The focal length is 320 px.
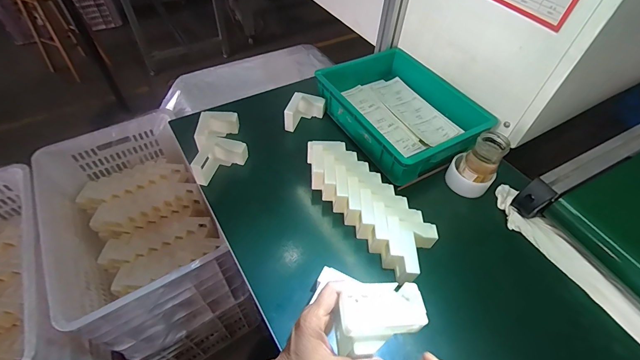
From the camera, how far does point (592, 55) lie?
0.53 m

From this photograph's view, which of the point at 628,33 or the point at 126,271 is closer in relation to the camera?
the point at 628,33

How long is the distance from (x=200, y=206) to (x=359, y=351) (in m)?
0.82

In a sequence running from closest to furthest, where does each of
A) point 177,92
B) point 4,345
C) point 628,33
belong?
point 628,33
point 4,345
point 177,92

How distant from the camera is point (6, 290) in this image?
2.331ft

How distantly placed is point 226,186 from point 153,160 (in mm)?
536

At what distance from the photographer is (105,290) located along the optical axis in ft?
2.63

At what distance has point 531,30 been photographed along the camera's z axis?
55.3 centimetres

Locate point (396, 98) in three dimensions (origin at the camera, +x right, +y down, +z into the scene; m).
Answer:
(0.195, -0.209, 0.810)

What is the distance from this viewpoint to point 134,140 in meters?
0.95

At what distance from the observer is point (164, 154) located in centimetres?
104.2

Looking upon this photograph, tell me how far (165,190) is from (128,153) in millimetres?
167

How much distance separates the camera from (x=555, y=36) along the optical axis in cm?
52.5

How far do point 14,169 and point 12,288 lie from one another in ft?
0.91

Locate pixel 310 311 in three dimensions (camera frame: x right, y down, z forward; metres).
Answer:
(-0.010, 0.131, 0.315)

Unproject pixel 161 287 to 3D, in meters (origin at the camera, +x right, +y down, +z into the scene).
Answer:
(-0.321, 0.219, 0.639)

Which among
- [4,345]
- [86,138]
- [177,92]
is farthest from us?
[177,92]

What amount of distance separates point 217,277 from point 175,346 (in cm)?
29.4

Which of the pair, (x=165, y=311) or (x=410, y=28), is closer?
(x=165, y=311)

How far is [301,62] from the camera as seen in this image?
1171 mm

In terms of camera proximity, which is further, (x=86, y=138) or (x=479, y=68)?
(x=86, y=138)

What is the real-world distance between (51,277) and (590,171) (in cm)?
102.9

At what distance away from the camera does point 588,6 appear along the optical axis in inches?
18.75
